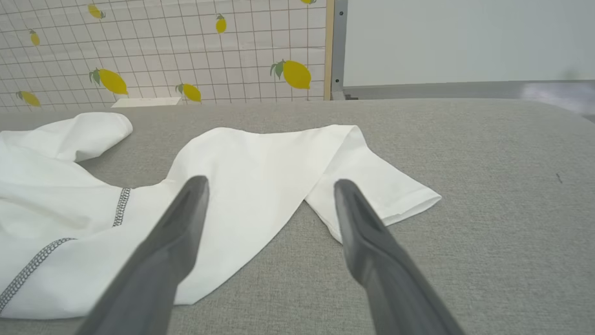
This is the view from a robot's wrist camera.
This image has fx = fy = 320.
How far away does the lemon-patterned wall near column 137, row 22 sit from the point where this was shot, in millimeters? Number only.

844

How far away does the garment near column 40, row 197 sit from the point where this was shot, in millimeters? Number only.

254

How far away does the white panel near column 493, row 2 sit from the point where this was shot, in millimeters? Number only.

964

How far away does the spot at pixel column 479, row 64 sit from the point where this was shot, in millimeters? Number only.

1081

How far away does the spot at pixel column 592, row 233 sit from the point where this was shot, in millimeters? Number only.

281

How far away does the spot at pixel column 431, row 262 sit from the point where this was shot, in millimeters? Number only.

249

